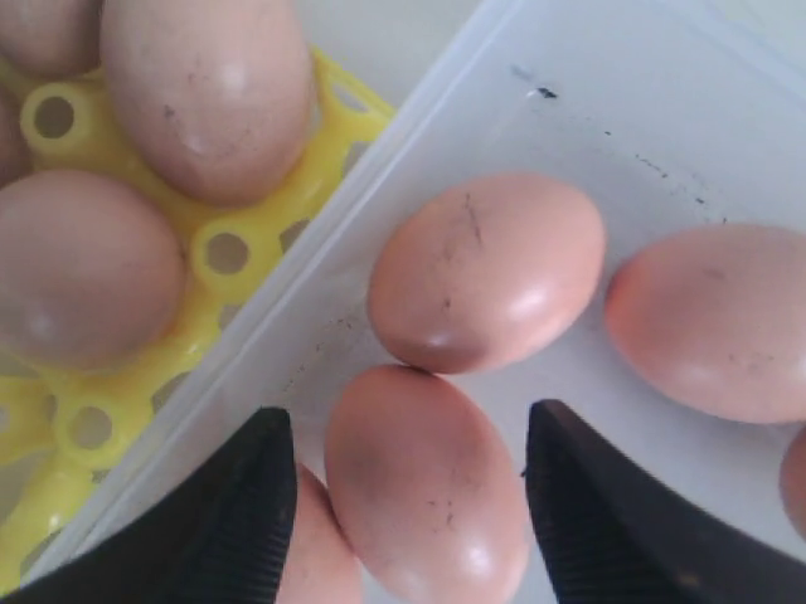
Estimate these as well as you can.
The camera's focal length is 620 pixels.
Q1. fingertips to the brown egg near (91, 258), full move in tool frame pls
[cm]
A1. Left 6.1 cm, up 3.5 cm and forward 1.4 cm.

